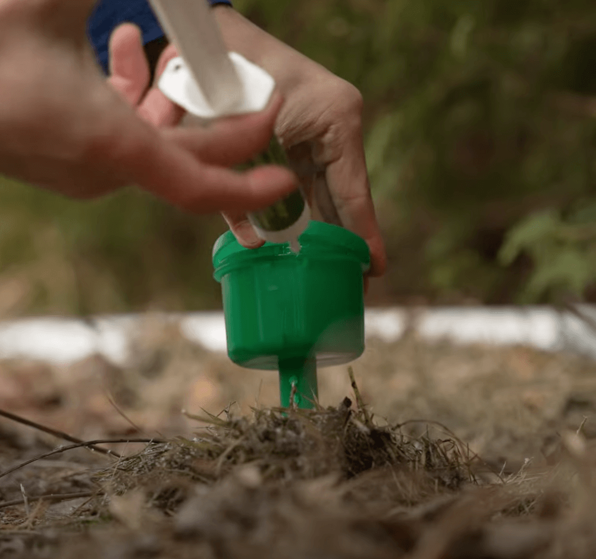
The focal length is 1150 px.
Prompt: I need the width of the twig near [359, 398]. [millimetres] Roughly is fine.
Response: 3

Prompt: Would you mind estimating how wide the green plastic container is in millimetres? Roughly is fine.
Response: 64

Prompt: what length is the container lid
[millimetres] Roughly is fine.
Response: 70

